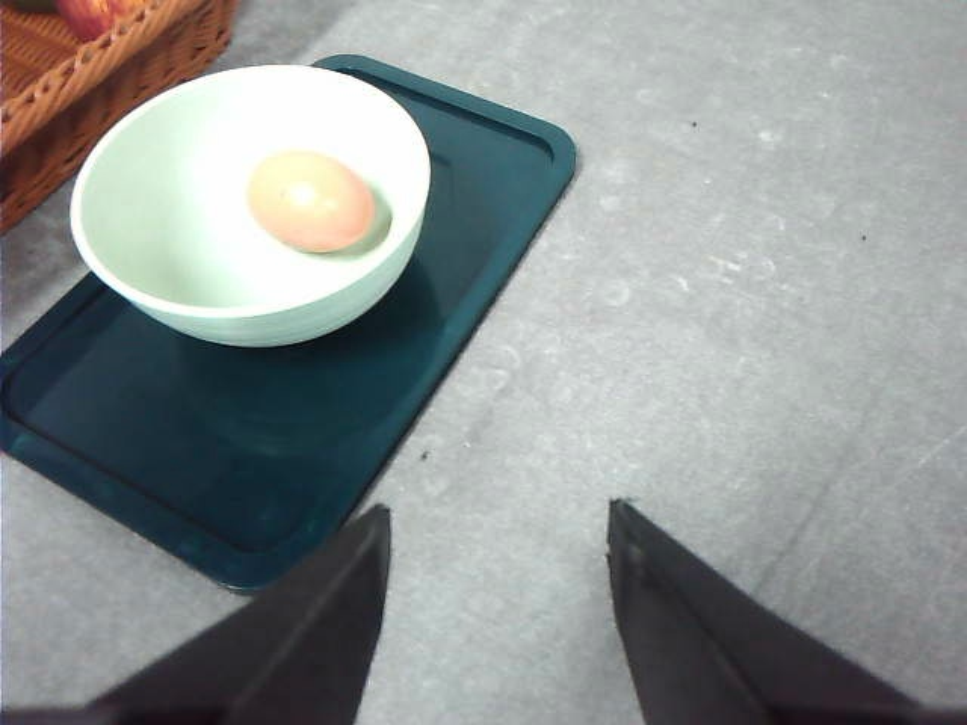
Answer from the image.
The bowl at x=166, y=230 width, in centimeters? 12.5
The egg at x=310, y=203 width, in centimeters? 5.1
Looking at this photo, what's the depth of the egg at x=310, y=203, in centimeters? 27.6
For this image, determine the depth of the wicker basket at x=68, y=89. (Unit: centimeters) 28.5
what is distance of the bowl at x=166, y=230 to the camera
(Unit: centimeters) 28.3
